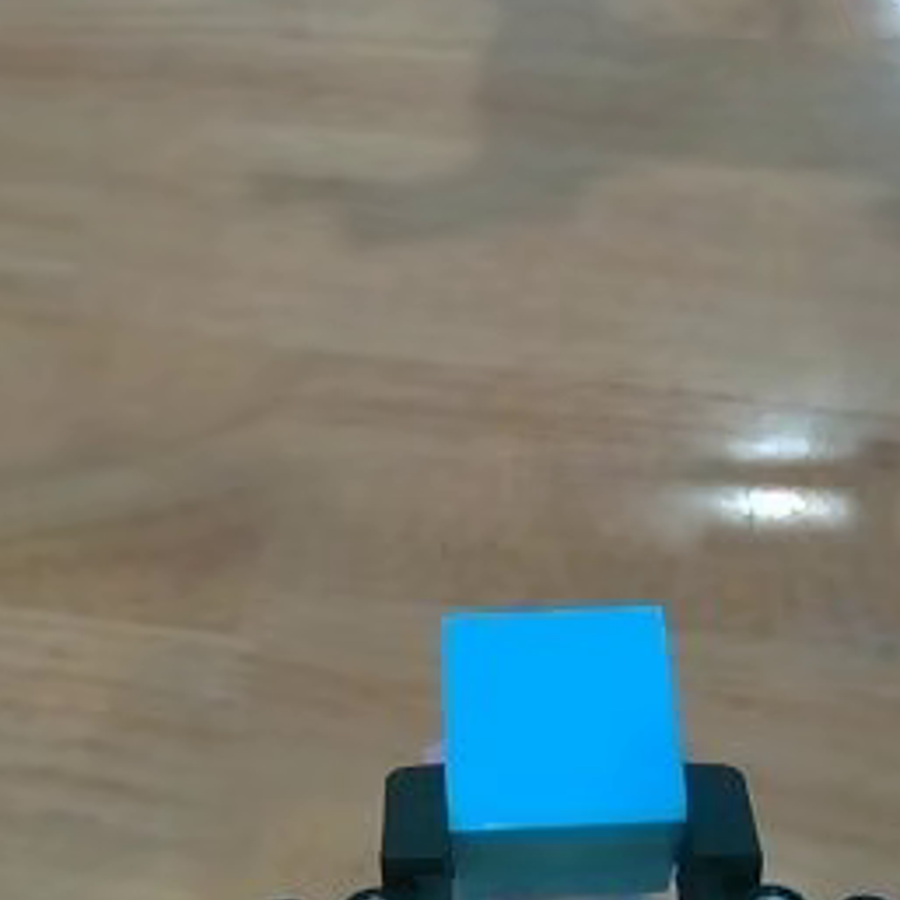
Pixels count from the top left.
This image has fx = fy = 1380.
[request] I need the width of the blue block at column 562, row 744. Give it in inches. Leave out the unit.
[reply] 1.1
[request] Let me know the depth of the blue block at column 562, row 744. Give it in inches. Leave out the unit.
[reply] 6.6
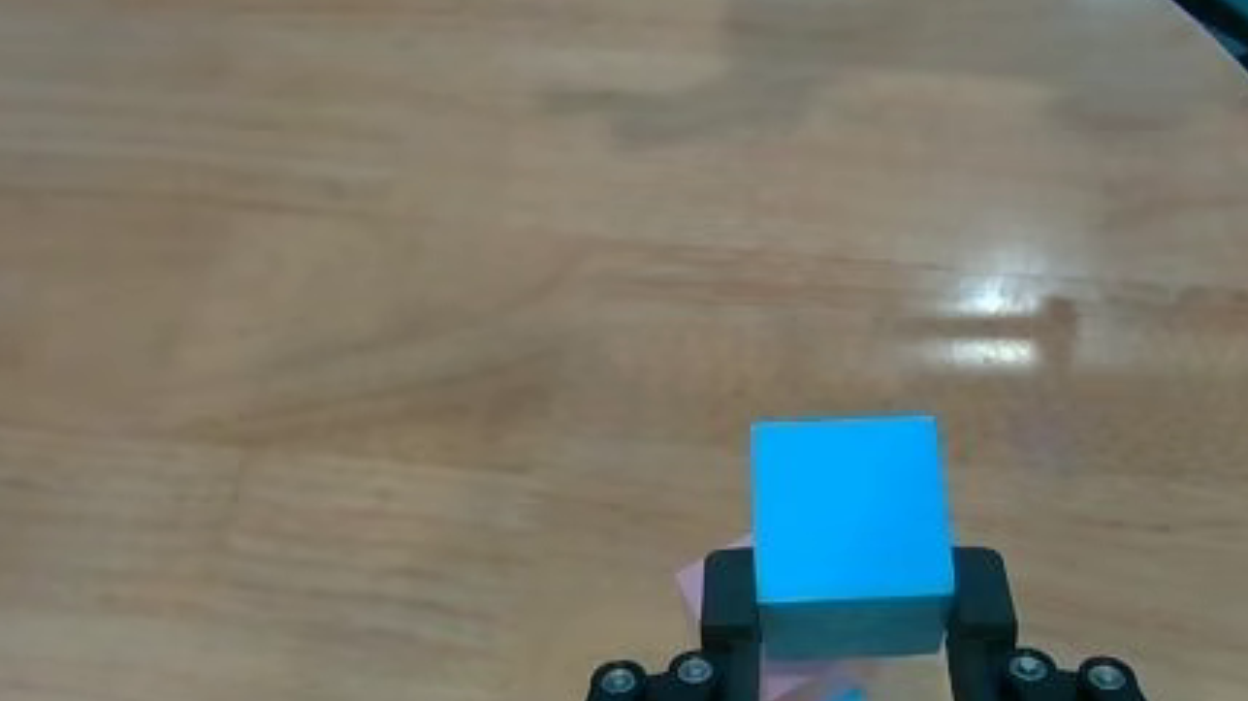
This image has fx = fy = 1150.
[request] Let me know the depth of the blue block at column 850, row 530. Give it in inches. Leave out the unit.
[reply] 6.6
